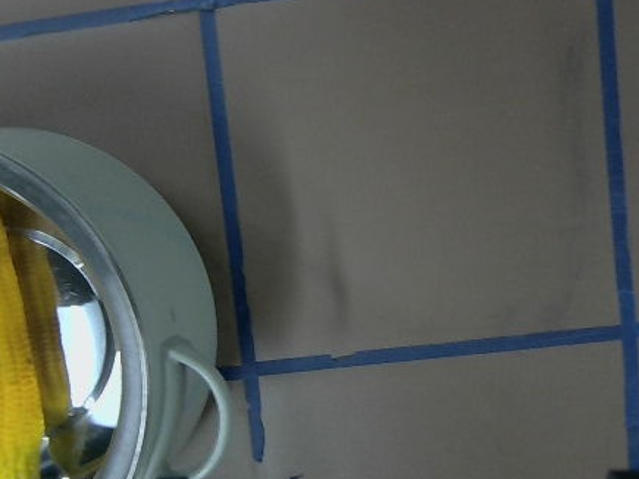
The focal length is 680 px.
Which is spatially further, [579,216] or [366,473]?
[366,473]

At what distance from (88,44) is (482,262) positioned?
0.285 metres

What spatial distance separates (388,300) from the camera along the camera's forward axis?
0.437 meters

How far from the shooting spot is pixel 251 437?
45.6 cm

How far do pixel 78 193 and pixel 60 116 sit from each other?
0.146 m

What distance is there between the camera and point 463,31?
0.414m

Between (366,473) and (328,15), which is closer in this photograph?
(328,15)

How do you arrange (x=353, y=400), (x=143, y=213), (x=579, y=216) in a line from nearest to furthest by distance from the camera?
1. (x=143, y=213)
2. (x=579, y=216)
3. (x=353, y=400)

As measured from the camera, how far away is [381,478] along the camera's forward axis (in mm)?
451

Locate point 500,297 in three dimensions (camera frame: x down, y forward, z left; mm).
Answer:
(37, 430, -115)

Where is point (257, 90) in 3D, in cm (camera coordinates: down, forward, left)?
(-9.4, 43.1, 3.9)

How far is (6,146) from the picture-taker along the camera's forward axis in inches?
12.53

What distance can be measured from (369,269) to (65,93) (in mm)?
225

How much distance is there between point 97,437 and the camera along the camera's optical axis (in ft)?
1.360

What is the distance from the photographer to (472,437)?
1.450 ft

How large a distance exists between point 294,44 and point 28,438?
0.277m

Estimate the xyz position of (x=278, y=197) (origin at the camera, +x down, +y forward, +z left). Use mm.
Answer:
(-27, 437, 26)

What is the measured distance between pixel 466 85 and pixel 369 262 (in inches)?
4.93

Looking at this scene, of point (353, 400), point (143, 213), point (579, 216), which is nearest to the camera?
point (143, 213)

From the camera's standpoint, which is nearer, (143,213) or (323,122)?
(143,213)

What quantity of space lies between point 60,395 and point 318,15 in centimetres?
27.7

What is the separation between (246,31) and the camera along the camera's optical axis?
42.7 cm

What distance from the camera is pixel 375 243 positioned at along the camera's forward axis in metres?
0.434
